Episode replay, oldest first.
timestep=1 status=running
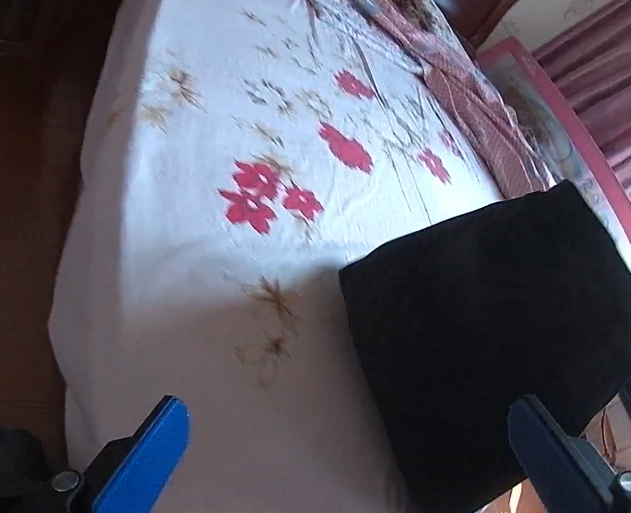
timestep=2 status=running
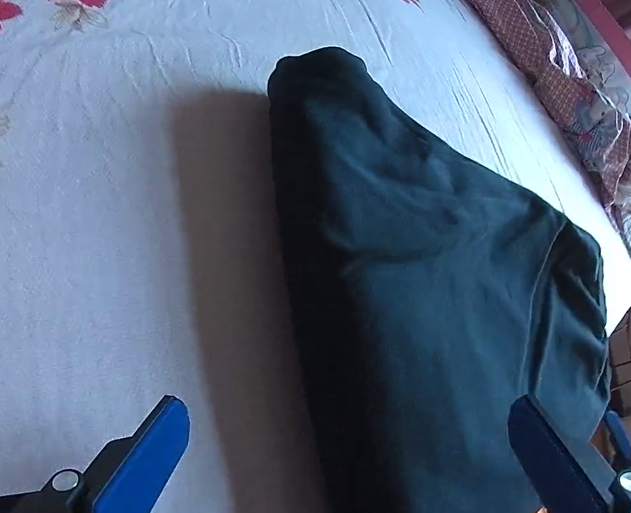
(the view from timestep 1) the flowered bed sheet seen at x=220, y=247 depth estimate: 311 millimetres.
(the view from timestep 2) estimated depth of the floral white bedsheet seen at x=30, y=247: 117 millimetres.
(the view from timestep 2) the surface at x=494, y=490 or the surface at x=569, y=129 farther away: The surface at x=569, y=129.
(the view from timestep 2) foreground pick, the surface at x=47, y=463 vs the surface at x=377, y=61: The surface at x=47, y=463.
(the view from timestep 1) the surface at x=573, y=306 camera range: 237 millimetres.
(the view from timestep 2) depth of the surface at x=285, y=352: 163 millimetres.
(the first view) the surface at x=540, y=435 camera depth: 80 millimetres.
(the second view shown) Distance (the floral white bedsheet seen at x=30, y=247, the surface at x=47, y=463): 75 millimetres.
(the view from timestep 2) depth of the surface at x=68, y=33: 152 millimetres.
